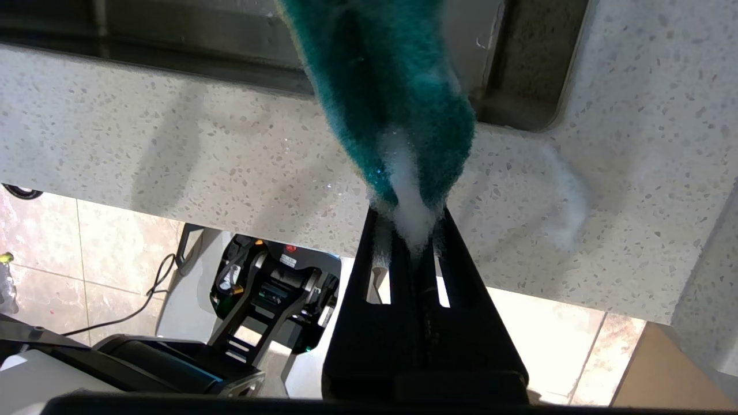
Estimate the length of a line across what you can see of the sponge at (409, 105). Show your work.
Real span ≈ 3.2 cm
Opposite edges: (334, 134), (460, 87)
Span in the image = √((460 - 334)² + (134 - 87)²) = 134 px
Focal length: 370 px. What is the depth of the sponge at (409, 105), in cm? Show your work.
Distance from the camera = focal length × real span / span in the image = 370 × 3.2 / 134 = 8.8 cm
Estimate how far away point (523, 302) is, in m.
1.142
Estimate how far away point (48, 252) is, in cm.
143.8
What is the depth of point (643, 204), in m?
0.219
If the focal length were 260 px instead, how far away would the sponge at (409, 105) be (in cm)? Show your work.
Distance from the camera = focal length × real span / span in the image = 260 × 3.2 / 134 = 6.2 cm
